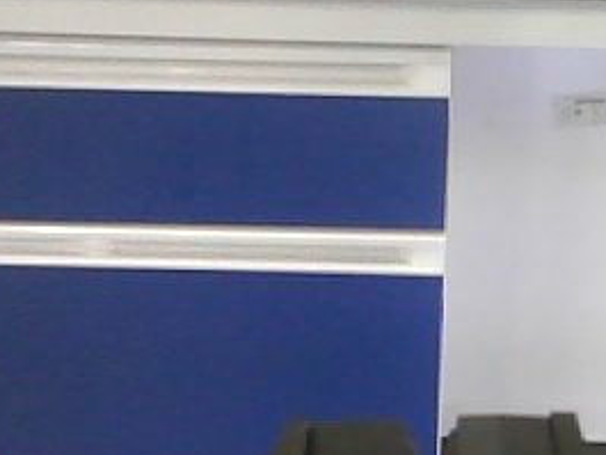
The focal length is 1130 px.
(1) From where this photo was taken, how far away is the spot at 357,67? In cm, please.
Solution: 75.4 cm
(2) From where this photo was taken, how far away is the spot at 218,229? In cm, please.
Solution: 83.4 cm
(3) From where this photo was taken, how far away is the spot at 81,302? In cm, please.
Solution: 88.3 cm
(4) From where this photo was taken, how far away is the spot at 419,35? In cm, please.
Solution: 72.6 cm
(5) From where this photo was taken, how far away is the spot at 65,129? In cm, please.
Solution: 80.7 cm
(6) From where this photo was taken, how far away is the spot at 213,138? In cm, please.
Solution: 79.6 cm
